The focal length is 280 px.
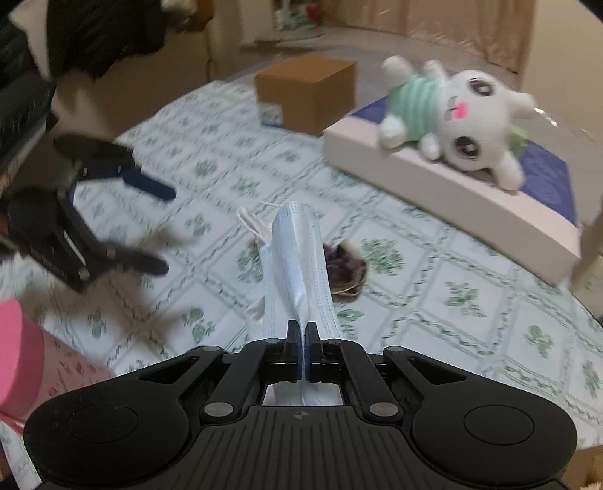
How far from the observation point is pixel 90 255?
148 millimetres

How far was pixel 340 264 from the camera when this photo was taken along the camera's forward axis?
0.24 m

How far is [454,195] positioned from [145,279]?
360 millimetres

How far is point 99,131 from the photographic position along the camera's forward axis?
1.00 m

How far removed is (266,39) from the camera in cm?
116.8

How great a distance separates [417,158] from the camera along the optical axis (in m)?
0.29

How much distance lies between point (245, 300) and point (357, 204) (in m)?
0.17

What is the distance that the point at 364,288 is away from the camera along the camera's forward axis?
0.26 m

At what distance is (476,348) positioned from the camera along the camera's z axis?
0.21 metres

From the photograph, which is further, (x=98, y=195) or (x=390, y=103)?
(x=98, y=195)

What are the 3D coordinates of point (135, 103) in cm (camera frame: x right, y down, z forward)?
(-82.2, -78.1, 106.3)

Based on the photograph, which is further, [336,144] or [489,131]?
[336,144]

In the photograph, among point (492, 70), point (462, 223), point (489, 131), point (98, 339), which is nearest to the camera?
point (489, 131)

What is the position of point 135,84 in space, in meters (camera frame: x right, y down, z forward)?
(-0.803, -0.858, 0.997)

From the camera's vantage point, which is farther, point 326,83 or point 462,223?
point 326,83

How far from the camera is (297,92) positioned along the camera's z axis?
38.5 cm

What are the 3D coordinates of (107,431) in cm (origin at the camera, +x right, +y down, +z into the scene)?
(-4.0, 3.5, 4.0)

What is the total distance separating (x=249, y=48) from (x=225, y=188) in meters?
1.43

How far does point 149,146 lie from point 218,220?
0.984 feet

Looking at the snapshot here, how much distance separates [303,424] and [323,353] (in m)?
0.05

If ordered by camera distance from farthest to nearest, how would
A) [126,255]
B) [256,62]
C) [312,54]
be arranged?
1. [256,62]
2. [312,54]
3. [126,255]

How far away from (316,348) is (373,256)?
7.74 inches

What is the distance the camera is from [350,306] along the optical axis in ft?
0.83
